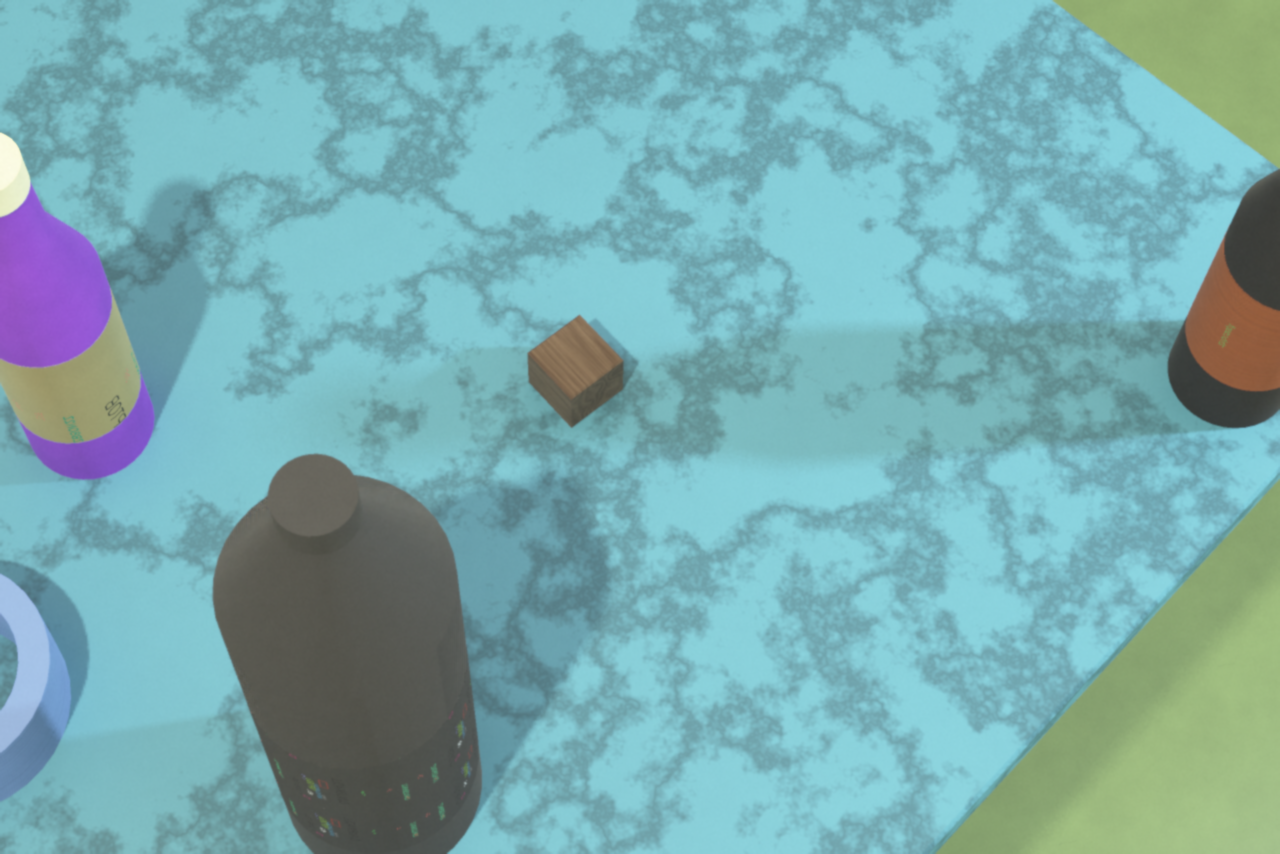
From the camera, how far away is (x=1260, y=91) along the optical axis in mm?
2164

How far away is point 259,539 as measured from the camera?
2.706 feet

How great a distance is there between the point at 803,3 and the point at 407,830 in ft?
1.661

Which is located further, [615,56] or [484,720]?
[615,56]

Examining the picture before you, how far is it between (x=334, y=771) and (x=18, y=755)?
197 millimetres

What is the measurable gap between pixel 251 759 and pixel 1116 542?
41.3 cm

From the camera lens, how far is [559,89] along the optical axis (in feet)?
4.052

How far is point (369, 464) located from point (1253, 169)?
473 mm

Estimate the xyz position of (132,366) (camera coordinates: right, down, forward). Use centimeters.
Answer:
(-23.1, -2.8, 109.1)

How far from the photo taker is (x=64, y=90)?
1228mm

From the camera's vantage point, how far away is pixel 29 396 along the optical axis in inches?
41.61

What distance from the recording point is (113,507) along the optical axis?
1.127 meters

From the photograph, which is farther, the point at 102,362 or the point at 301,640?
the point at 102,362

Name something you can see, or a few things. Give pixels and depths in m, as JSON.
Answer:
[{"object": "bottle", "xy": [353, 660], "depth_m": 0.833}]

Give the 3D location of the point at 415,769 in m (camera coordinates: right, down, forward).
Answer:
(-0.088, 0.134, 0.936)

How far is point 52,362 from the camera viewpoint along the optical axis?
40.45 inches

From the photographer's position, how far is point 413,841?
3.324ft

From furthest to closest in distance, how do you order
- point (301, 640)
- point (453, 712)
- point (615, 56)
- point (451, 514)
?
point (615, 56)
point (451, 514)
point (453, 712)
point (301, 640)
